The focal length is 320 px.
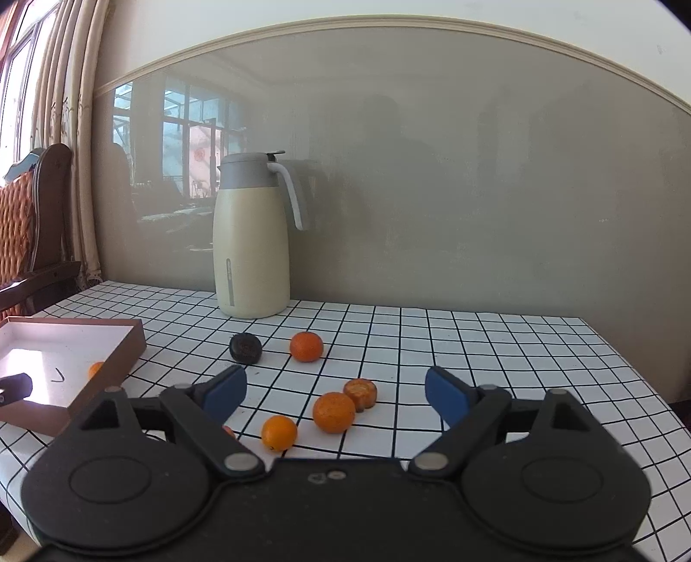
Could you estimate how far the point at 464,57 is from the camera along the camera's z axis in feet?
1.438

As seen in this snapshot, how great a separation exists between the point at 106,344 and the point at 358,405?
38.3cm

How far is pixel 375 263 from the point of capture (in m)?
0.592

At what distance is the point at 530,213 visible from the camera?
50.4cm

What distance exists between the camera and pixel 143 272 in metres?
0.711

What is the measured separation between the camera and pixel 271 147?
56.3 centimetres

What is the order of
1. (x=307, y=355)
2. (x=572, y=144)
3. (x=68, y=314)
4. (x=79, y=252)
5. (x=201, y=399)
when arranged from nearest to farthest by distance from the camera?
(x=201, y=399)
(x=307, y=355)
(x=572, y=144)
(x=68, y=314)
(x=79, y=252)

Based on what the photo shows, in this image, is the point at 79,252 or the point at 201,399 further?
the point at 79,252

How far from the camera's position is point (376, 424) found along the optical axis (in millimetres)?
295

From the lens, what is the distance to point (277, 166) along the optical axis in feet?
1.523

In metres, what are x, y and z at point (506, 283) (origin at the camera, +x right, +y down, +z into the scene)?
(0.318, -0.019, 0.552)

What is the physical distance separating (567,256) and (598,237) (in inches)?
3.43

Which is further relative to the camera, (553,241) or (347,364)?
(553,241)

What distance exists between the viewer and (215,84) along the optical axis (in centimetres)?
54.0

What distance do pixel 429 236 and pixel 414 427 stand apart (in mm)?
367

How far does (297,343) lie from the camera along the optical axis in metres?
0.397

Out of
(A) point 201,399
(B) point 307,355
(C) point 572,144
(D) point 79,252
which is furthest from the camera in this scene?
(D) point 79,252

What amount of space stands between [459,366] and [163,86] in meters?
0.827

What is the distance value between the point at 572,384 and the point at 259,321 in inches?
18.89

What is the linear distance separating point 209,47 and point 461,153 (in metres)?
0.579

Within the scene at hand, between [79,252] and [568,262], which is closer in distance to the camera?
[568,262]

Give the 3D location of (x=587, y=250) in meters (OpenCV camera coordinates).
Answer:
(0.494, -0.085, 0.495)

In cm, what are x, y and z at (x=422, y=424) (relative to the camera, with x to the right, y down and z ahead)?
(8.3, 12.9, 29.2)
